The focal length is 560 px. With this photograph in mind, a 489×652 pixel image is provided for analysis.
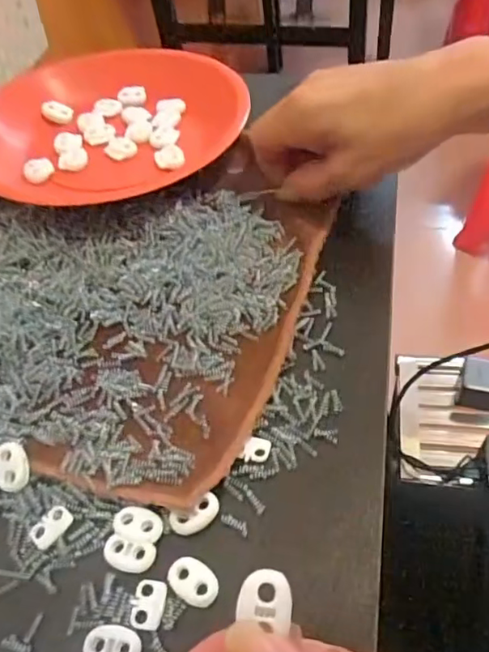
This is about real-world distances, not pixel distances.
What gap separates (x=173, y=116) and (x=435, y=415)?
1.682 ft

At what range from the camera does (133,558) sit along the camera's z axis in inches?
9.28

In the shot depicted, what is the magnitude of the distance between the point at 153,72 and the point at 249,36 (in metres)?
0.699

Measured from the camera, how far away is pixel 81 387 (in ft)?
0.966

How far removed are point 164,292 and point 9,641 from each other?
0.599 feet

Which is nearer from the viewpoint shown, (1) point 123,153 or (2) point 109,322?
(2) point 109,322

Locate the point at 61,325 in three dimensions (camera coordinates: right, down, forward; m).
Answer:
(-0.101, 0.000, 0.320)

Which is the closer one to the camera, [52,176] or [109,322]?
[109,322]

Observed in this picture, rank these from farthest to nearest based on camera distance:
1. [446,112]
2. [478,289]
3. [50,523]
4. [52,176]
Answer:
1. [478,289]
2. [52,176]
3. [446,112]
4. [50,523]

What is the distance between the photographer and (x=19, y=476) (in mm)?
261

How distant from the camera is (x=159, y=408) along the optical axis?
281 millimetres

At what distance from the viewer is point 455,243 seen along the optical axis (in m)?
1.372

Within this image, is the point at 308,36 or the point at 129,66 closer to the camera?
the point at 129,66

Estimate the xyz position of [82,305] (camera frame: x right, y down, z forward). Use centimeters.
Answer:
(-9.1, -1.1, 32.6)

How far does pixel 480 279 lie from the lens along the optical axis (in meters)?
1.405

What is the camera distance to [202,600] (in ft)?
0.731

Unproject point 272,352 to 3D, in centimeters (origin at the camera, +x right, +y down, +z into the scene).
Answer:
(1.5, 1.4, 29.4)

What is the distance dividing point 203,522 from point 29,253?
20.3 cm

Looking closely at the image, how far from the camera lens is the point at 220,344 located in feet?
0.984

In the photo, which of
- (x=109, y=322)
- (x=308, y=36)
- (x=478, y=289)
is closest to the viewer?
(x=109, y=322)

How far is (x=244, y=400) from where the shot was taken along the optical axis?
0.278 meters

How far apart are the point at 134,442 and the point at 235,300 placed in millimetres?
95

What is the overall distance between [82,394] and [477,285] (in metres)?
1.328
